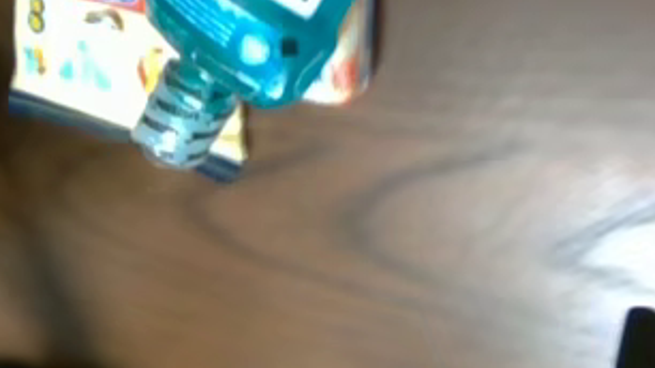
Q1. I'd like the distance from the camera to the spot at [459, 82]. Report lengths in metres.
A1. 0.267 metres, roughly.

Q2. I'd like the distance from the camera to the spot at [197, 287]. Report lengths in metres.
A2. 0.395 metres, roughly.

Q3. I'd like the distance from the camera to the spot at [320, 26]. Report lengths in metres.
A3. 0.232 metres, roughly.

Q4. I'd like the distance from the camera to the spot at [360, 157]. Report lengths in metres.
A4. 0.303 metres, roughly.

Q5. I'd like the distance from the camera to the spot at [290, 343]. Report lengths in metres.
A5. 0.378 metres, roughly.

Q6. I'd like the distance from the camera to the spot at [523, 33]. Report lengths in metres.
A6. 0.247 metres, roughly.

